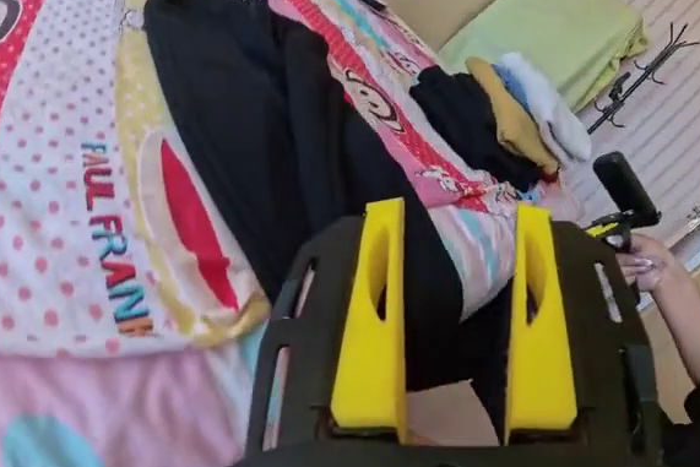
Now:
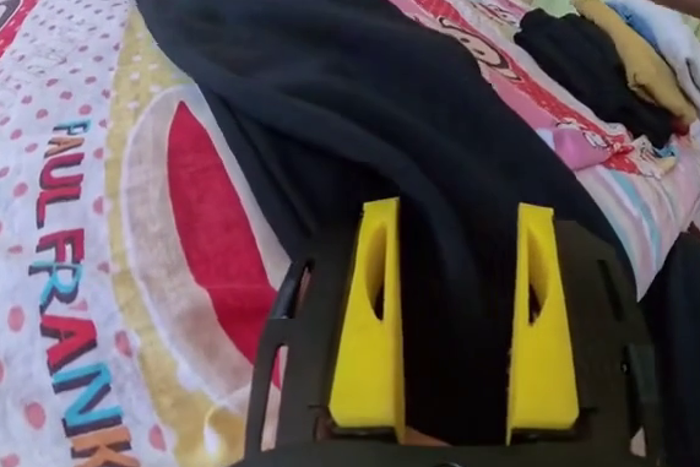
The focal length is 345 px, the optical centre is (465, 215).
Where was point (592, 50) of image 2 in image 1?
[472, 108]
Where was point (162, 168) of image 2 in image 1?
[161, 186]
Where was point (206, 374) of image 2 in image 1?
[196, 297]
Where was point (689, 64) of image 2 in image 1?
[550, 125]
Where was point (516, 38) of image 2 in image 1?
[412, 91]
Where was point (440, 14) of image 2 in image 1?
[348, 65]
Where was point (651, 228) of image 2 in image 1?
[487, 254]
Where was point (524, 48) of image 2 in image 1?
[416, 100]
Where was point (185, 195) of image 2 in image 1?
[176, 204]
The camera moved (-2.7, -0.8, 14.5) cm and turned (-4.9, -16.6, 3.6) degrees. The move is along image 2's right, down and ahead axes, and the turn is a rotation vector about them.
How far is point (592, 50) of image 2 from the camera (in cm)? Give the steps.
Same point in image 1: (472, 108)
Lens distortion: too large to triangulate
Estimated depth ≈ 63.5 cm
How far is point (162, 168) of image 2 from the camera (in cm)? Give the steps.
Same point in image 1: (161, 186)
Lens distortion: too large to triangulate
Estimated depth ≈ 13.4 cm
